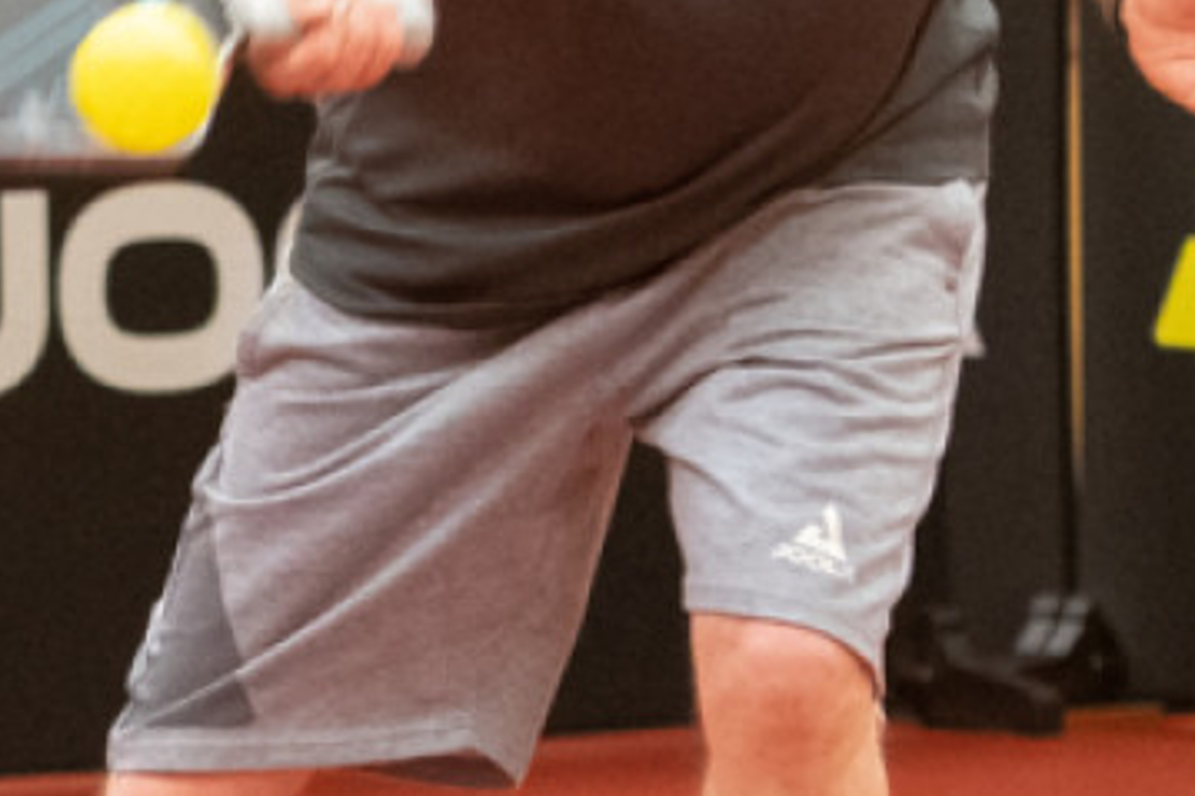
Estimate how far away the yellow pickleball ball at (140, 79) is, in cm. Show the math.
Edges: (67, 71), (230, 71)
Physical span ≈ 10.6 cm
Apparent span = 230 - 67 = 163 px
Focal length ≈ 7580 px
Depth = focal length * physical span / apparent span = 7580 * 10.6 / 163 = 492.9 cm
